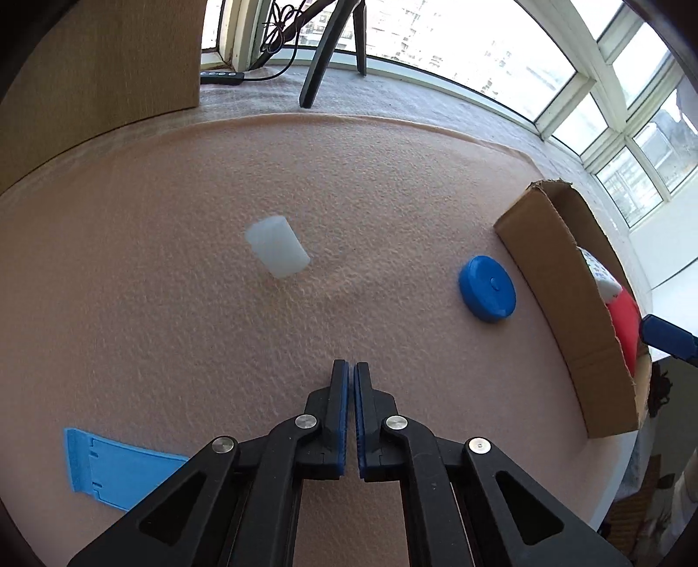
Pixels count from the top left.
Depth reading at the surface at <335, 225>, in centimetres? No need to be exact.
Around 17 centimetres

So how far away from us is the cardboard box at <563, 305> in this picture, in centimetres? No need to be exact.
Around 18 centimetres

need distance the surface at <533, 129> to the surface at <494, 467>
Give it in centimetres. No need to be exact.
Around 97 centimetres

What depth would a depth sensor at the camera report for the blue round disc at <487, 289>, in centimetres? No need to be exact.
Around 17 centimetres

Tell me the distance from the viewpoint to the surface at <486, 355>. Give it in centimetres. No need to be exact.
Around 16 centimetres

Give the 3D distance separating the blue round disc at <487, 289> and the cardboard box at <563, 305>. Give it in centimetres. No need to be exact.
Around 9 centimetres

